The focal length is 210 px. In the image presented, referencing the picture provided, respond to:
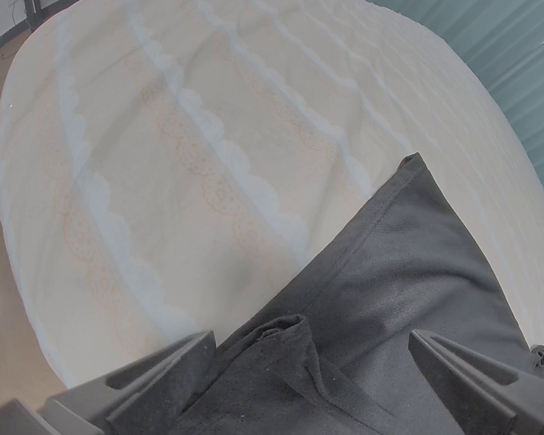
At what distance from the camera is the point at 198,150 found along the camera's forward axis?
12.5 centimetres

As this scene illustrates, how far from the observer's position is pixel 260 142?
0.453 ft

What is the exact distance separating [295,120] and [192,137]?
7.4cm

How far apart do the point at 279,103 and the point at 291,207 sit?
0.290ft

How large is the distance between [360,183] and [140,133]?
5.96 inches

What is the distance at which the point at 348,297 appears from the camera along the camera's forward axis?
113mm

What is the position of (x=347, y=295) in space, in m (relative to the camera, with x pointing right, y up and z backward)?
(0.043, -0.045, -0.113)

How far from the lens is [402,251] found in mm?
131

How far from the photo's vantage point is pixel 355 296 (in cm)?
11.4

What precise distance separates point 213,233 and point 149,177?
0.048 m

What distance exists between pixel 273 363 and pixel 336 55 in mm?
306

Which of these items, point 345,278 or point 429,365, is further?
point 345,278

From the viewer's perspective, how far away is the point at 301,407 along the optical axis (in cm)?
8.4

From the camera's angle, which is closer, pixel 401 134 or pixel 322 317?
pixel 322 317

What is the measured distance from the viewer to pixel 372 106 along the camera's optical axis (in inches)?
7.53

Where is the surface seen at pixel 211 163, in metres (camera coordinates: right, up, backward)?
(-0.036, 0.031, -0.125)

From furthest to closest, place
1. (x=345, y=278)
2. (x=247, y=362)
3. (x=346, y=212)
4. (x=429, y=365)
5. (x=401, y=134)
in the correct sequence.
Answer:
(x=401, y=134)
(x=346, y=212)
(x=345, y=278)
(x=247, y=362)
(x=429, y=365)

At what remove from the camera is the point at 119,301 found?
9.0 centimetres

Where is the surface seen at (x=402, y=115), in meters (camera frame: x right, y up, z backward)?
(0.146, 0.122, -0.206)

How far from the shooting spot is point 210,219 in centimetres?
11.4

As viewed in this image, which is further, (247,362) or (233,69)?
(233,69)

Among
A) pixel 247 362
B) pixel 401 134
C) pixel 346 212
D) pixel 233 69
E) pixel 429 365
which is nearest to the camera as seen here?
pixel 429 365

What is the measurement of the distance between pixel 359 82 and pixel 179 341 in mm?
273
